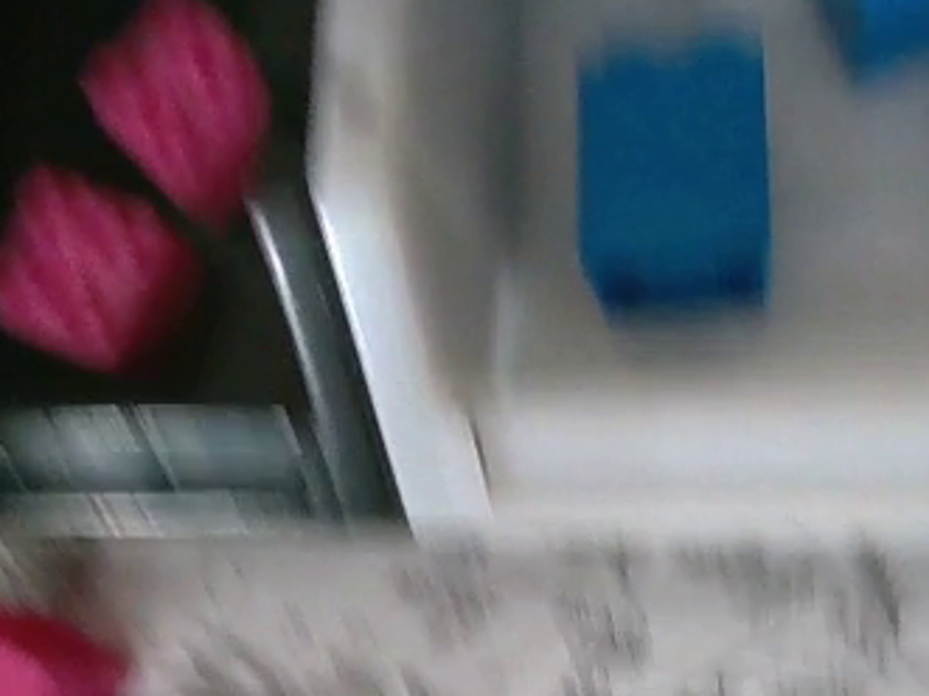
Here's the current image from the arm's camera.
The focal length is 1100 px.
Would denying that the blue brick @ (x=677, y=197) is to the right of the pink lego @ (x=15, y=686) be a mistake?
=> Yes.
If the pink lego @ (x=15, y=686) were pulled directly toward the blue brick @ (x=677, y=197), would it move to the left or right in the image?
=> Right.
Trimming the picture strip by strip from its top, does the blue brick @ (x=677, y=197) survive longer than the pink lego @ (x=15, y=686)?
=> No.
